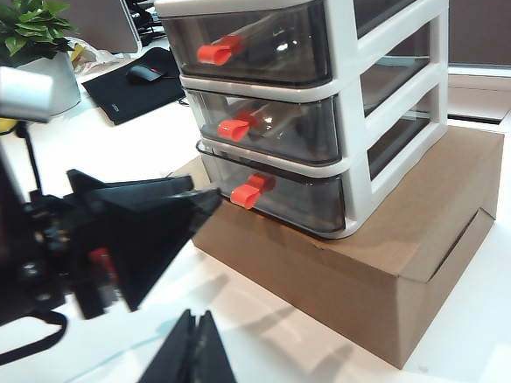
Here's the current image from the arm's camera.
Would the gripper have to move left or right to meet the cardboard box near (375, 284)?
Right
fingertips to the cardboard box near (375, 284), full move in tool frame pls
3.6 inches to the right, 4.1 inches down and 4.3 inches forward
